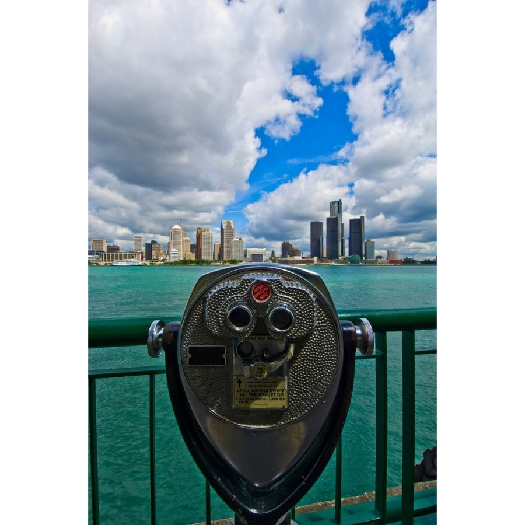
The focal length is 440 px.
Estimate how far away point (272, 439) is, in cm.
100.1
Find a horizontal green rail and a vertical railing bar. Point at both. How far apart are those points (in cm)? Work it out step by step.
Horizontal green rail: pixel (141, 324), depth ≈ 131.3 cm
Vertical railing bar: pixel (381, 424), depth ≈ 153.7 cm
Gap in the image plane ≈ 87.0 cm
Depth gap = 153.7 − 131.3 = 22.4 cm
Total distance = √(gap in the image plane² + depth gap²) = √(87.0² + 22.4²) = 89.8 cm
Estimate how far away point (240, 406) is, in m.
1.00
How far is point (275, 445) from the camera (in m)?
1.00
